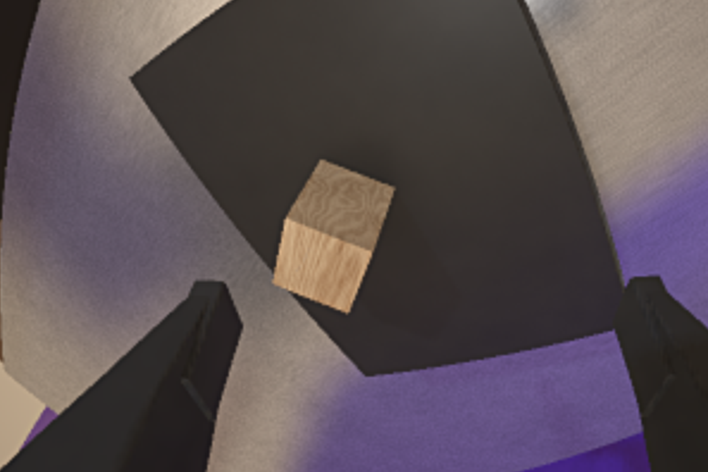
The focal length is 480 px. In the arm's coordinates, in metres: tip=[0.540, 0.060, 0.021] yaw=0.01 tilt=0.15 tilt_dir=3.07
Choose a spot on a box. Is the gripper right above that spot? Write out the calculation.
Box: pixel (413, 113)
Going straight down, the gripper lands at: (461, 126)
Offset right in the image ≈ -0.019 m
Offset up in the image ≈ 0.004 m
Image right, in the arm's axes = (cos(yaw), sin(yaw)) = (cos(0.01), sin(0.01)) = (1.000, 0.010)
Image up, in the arm's axes = (-sin(yaw), cos(yaw)) = (-0.010, 1.000)
Move = offset right × image right + offset up × image up = -0.019 × (1.000, 0.010) + 0.004 × (-0.010, 1.000) = (-0.019, 0.004) m
Target = tip + move = (0.540, 0.060) + (-0.019, 0.004) = (0.521, 0.064) m
Distance to move = √((-0.019)² + 0.004²) = 0.019 m
Lined up (within 0.02 m)? 0.019 < 0.02, so yes
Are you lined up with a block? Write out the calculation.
Block: pixel (332, 234)
Going straight down, the gripper lands at: (461, 126)
Offset right in the image ≈ -0.043 m
Offset up in the image ≈ -0.027 m
Image right, in the arm's axes = (cos(yaw), sin(yaw)) = (cos(0.01), sin(0.01)) = (1.000, 0.010)
Image up, in the arm's axes = (-sin(yaw), cos(yaw)) = (-0.010, 1.000)
Move = offset right × image right + offset up × image up = -0.043 × (1.000, 0.010) + (-0.027) × (-0.010, 1.000) = (-0.043, -0.027) m
Target = tip + move = (0.540, 0.060) + (-0.043, -0.027) = (0.497, 0.033) m
Distance to move = √((-0.043)² + (-0.027)²) = 0.051 m
Lined up (within 0.02 m)? 0.051 ≥ 0.02, so no
